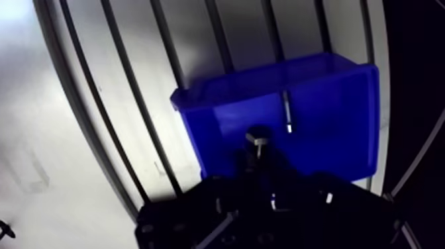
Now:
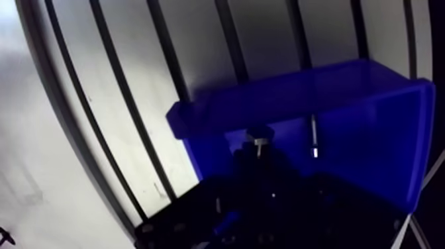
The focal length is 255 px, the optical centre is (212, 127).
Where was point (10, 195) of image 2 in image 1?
[15, 185]
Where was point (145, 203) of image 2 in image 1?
[145, 181]
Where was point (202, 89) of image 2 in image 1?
[197, 79]
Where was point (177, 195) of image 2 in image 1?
[176, 175]
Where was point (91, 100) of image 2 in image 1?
[101, 90]
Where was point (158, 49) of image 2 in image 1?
[161, 46]
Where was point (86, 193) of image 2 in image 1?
[92, 174]
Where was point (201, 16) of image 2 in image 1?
[196, 20]
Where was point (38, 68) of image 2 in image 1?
[54, 62]
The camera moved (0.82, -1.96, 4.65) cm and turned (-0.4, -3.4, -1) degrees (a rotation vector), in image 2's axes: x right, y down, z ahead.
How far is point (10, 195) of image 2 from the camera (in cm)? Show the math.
Same point in image 1: (15, 185)
Lens distortion: too large to triangulate
Depth by eye ≈ 30.5 cm
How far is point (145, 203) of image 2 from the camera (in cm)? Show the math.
Same point in image 1: (145, 181)
Lens distortion: too large to triangulate
Depth by eye ≈ 26.9 cm
